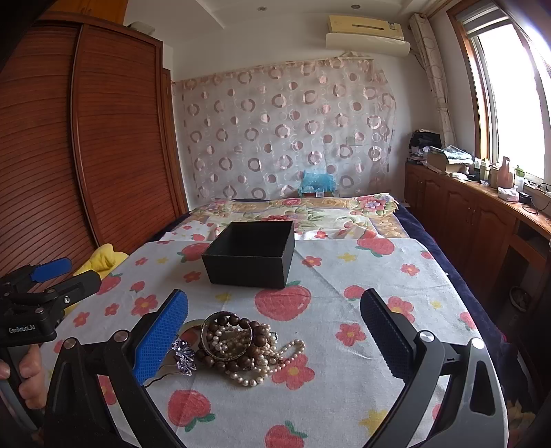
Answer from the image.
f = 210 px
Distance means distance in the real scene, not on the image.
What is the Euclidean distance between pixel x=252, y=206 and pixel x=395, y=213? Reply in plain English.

I get 0.97 meters.

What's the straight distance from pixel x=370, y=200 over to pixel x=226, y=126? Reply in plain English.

1.60 meters or so.

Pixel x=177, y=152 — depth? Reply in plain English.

The depth is 2.13 meters.

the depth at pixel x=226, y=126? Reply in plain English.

Estimated at 1.99 meters.

